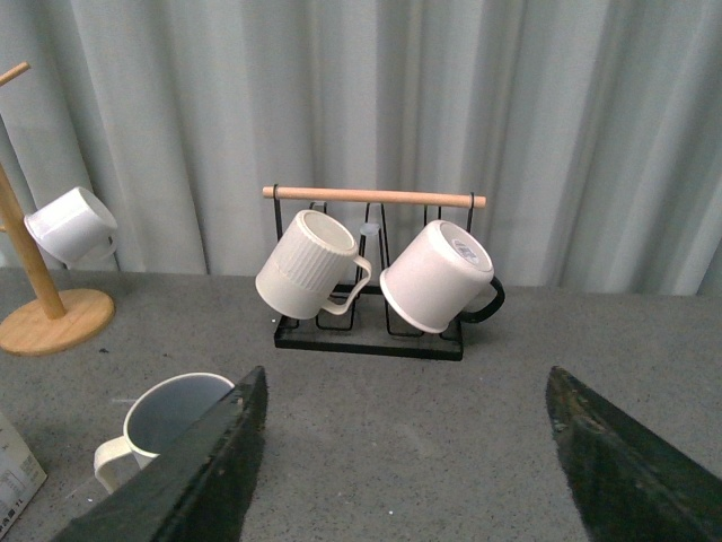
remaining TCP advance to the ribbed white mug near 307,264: 0.326 m.
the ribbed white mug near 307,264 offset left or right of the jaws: Left 0.064 m.
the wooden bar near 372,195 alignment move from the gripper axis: Right 0.003 m and down 0.105 m.
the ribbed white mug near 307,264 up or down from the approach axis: Down.
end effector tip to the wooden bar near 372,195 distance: 0.420 m.
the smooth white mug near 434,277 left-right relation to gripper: Right.
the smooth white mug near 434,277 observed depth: 0.440 m.
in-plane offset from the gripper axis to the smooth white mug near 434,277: Right 0.062 m and down 0.151 m.
